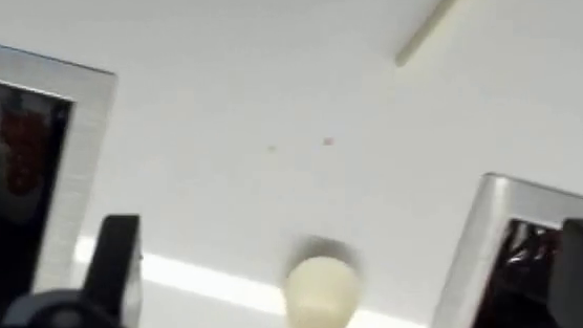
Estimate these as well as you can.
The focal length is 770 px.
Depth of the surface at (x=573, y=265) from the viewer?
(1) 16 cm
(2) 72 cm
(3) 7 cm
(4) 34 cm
(1) 16 cm
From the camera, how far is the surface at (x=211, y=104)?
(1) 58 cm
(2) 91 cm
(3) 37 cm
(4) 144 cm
(3) 37 cm
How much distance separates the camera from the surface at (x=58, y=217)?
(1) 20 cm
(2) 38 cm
(2) 38 cm
